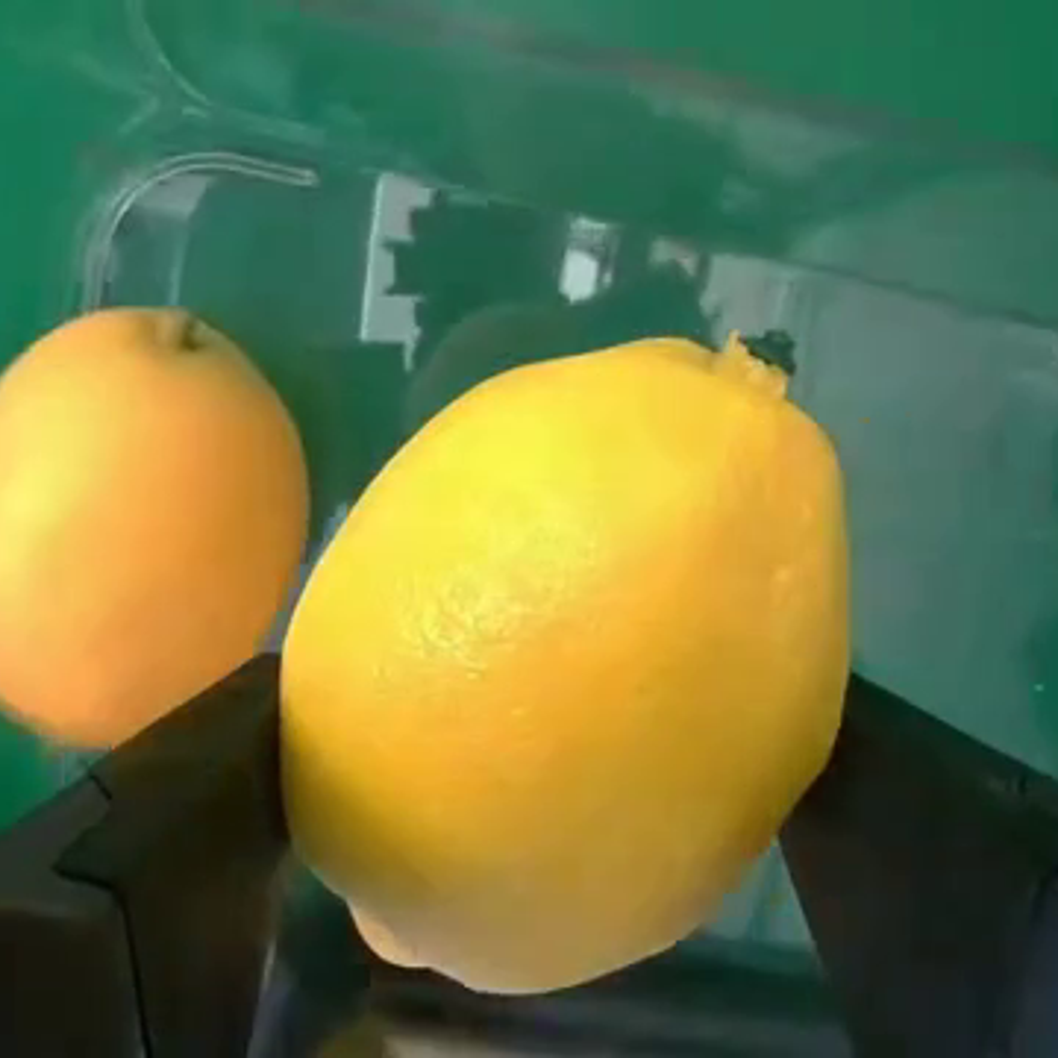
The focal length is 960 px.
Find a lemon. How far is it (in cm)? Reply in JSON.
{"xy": [565, 662], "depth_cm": 7.5}
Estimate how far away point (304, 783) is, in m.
0.087
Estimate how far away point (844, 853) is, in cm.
8.6
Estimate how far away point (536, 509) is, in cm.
7.7
